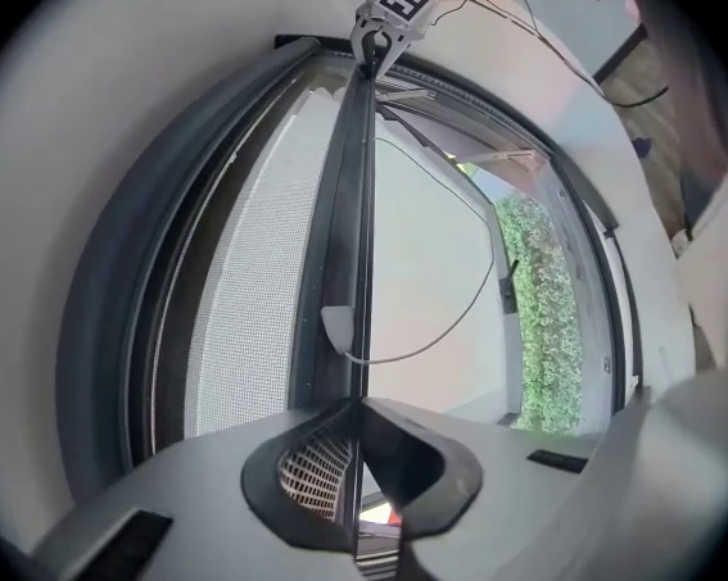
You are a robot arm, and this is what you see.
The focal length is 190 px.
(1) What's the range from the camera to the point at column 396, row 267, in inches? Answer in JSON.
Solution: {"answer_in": 13.0}
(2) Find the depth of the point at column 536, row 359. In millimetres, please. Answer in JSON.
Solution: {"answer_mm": 2471}
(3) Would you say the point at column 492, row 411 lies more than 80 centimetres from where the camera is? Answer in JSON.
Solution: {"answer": false}
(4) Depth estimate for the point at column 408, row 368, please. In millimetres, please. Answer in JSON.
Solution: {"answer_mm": 296}
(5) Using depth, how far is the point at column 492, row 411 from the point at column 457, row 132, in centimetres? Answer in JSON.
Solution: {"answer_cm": 82.1}
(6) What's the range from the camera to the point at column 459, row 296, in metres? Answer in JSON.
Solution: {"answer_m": 0.429}
